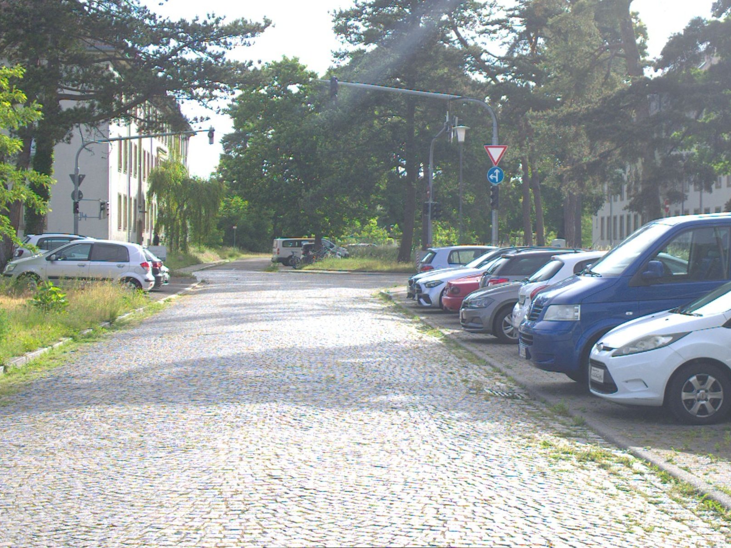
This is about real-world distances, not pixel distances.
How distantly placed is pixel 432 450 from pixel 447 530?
3.68m

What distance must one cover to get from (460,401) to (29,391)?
4.57m

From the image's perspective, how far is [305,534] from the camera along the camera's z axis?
8131mm

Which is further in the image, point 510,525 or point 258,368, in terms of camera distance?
point 258,368

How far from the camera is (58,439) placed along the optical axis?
1240 centimetres

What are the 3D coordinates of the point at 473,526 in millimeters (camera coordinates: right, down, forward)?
(583, 1350, 8429)

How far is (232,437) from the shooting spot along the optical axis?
12.3m

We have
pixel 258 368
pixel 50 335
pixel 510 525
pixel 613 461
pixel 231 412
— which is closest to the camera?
pixel 510 525

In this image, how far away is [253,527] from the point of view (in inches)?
331

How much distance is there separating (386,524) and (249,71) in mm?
50743

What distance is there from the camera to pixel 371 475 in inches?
411

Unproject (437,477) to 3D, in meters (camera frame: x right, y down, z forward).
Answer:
(0.48, 1.34, 10.34)

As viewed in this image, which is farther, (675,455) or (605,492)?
(675,455)

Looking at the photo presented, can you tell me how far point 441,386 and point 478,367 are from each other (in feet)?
10.7

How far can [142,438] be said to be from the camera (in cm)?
1229

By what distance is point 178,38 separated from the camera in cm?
6078

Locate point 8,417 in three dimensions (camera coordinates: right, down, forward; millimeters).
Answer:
(-3193, 1273, 14040)

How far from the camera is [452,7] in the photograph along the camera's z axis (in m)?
78.4

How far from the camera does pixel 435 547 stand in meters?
7.92

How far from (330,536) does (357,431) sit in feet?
16.0

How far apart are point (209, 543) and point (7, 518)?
1.56m

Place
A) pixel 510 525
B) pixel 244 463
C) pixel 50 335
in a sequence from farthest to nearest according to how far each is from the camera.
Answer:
pixel 50 335, pixel 244 463, pixel 510 525
